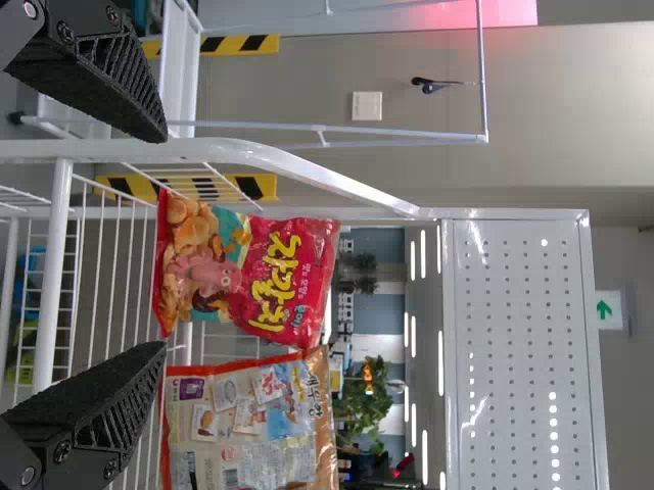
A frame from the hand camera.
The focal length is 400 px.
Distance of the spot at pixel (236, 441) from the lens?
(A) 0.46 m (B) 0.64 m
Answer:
A
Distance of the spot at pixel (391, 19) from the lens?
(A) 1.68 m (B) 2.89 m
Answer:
A
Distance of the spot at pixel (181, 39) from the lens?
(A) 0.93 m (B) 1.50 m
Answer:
B
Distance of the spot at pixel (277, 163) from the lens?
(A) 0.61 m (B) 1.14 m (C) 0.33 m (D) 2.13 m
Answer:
C
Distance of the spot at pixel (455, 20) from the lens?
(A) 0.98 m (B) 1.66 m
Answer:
B
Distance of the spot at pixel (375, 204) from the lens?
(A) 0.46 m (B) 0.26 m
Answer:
A
